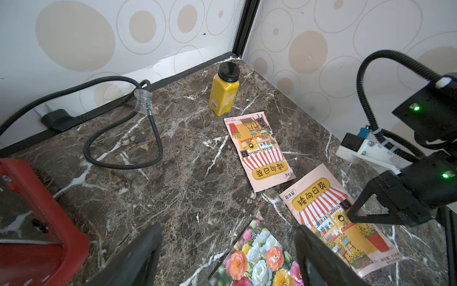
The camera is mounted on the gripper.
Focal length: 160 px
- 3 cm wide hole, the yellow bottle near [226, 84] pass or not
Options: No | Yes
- No
